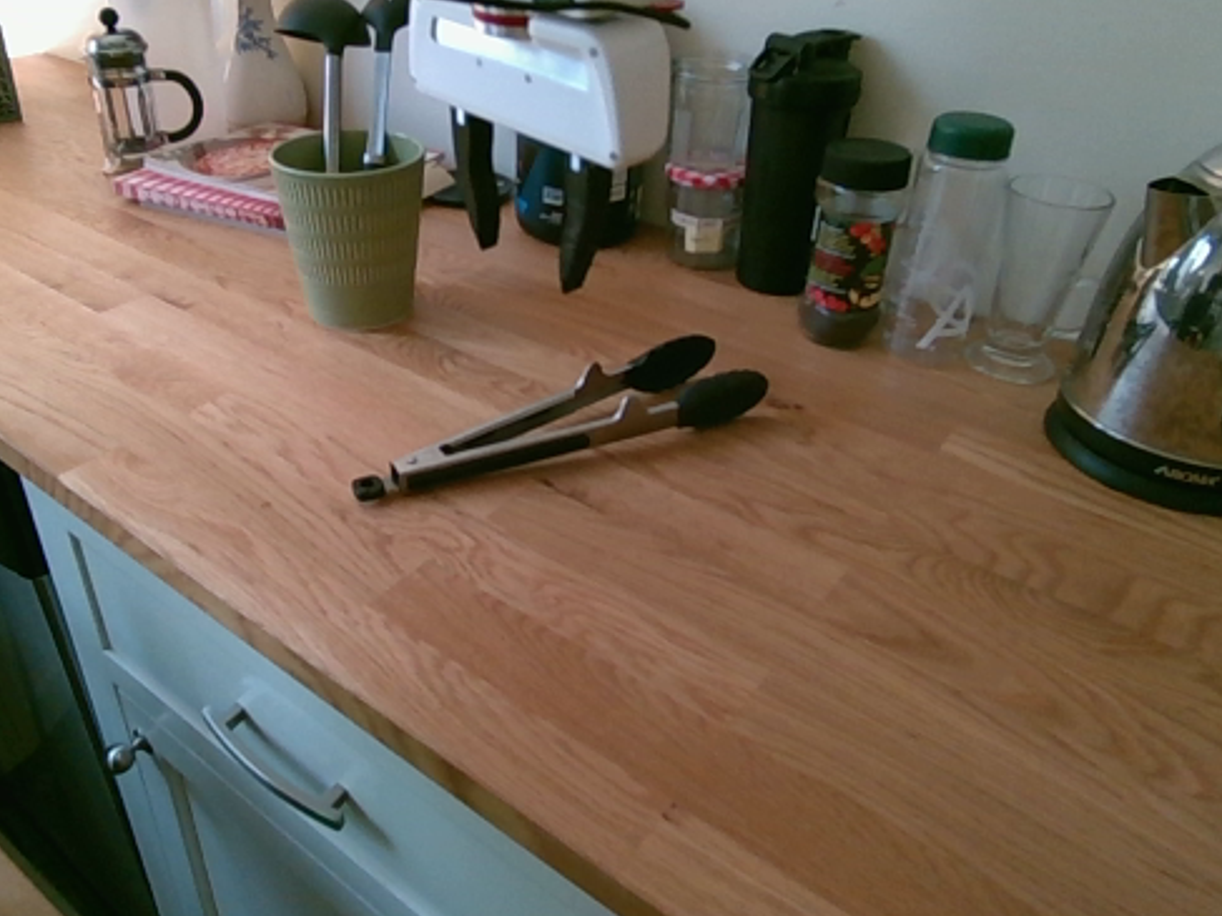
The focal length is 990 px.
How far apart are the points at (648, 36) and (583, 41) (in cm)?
3.5
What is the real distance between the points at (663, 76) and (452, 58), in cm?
15.1
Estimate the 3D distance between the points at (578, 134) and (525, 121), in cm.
4.6
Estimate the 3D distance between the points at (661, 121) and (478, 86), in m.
0.128
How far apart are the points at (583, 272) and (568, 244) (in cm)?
3.0
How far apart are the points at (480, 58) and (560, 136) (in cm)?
7.8
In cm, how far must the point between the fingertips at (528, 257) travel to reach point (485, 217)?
4.4
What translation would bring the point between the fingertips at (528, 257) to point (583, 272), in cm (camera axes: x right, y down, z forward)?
3.5, 1.4, -3.1
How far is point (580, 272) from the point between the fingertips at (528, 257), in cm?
4.8
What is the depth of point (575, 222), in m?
0.597
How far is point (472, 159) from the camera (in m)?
0.652
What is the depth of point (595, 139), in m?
0.544
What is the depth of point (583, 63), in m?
0.535
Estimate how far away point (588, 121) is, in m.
0.544
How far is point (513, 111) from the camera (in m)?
0.591
